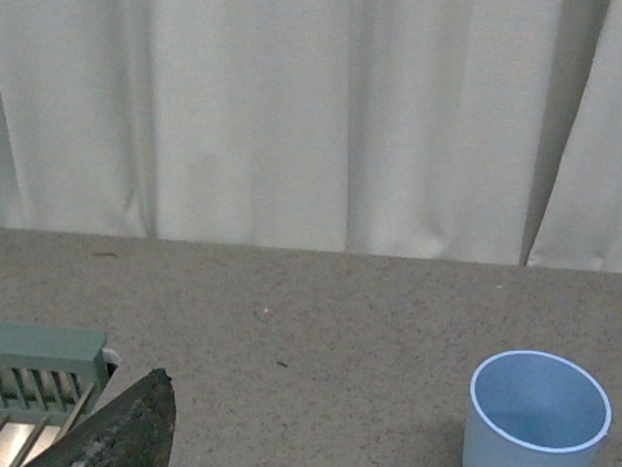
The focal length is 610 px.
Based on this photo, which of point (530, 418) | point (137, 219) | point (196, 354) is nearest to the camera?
point (530, 418)

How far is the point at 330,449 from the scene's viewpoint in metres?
0.424

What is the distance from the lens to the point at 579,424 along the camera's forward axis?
34.0 cm

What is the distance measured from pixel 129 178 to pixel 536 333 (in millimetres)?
447

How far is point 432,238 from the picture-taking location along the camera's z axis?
639 mm

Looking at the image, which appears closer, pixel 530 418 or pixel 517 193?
pixel 530 418

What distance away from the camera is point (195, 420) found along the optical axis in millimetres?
452

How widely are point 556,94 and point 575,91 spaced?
17mm

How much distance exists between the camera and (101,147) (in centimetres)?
65.6

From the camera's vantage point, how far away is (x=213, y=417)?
1.491 feet

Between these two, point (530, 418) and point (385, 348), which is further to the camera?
point (385, 348)

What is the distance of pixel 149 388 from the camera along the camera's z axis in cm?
9.2

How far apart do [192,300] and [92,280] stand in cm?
10.6

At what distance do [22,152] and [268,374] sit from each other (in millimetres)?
360

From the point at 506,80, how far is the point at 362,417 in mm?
319

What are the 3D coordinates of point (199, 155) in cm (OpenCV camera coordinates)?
(-11.0, -7.7, 63.3)

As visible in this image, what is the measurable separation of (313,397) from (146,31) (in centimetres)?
36.6

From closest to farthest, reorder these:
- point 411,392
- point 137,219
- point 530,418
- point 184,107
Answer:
point 530,418
point 411,392
point 184,107
point 137,219

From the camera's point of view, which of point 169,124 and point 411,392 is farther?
point 169,124

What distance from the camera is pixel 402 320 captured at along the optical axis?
0.554 m

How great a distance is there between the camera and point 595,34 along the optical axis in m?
0.531

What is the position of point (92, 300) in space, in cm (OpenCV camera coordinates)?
(-20.2, 6.4, 58.7)

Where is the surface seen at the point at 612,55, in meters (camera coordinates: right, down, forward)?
(0.257, -0.152, 0.511)
